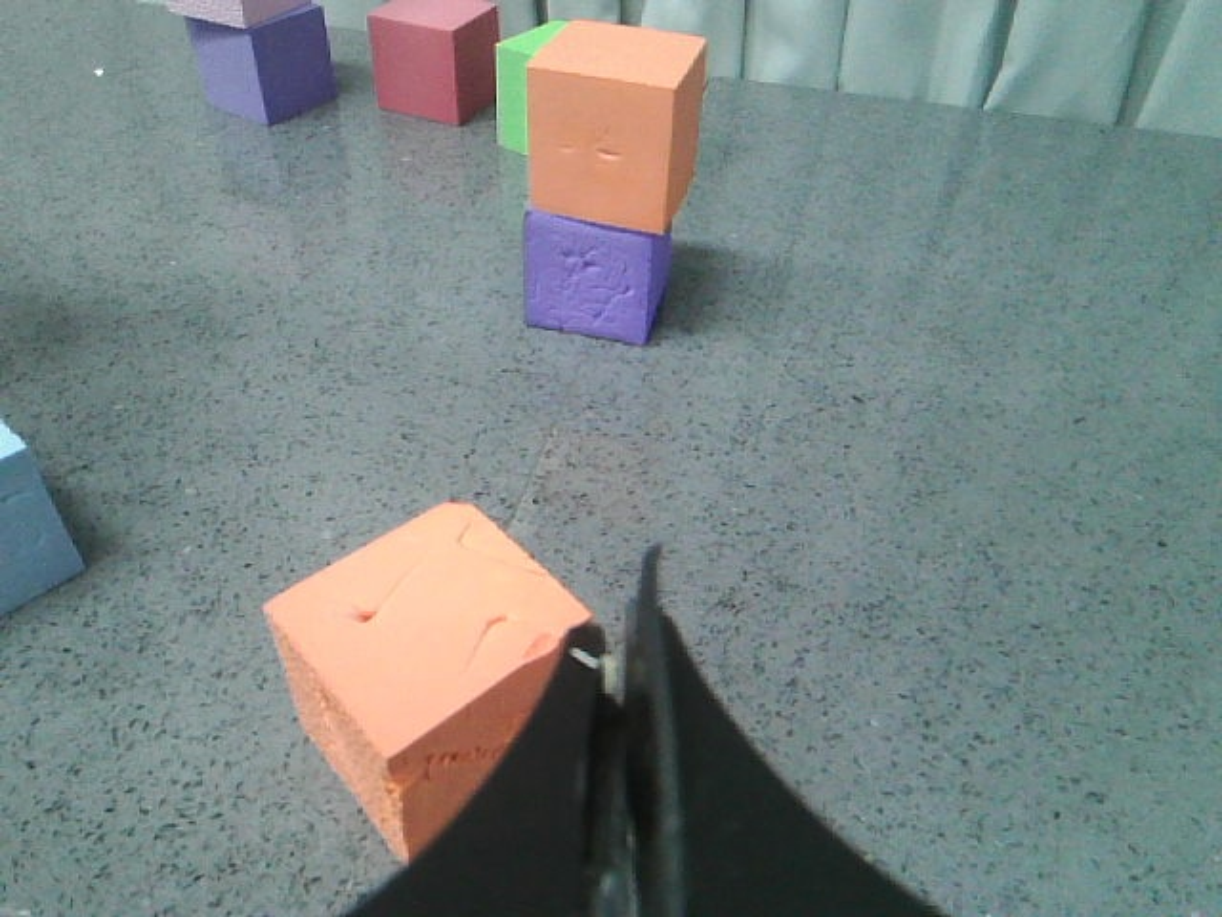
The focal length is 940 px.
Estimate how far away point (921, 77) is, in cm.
67.2
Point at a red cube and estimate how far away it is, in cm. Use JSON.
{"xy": [430, 46], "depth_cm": 58.2}
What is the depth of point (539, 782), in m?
0.08
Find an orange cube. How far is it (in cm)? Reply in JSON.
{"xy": [422, 644], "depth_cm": 23.7}
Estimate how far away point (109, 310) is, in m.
0.44
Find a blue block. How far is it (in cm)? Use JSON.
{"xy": [41, 558], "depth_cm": 31.3}
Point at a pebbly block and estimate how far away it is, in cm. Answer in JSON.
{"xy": [596, 277], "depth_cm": 42.0}
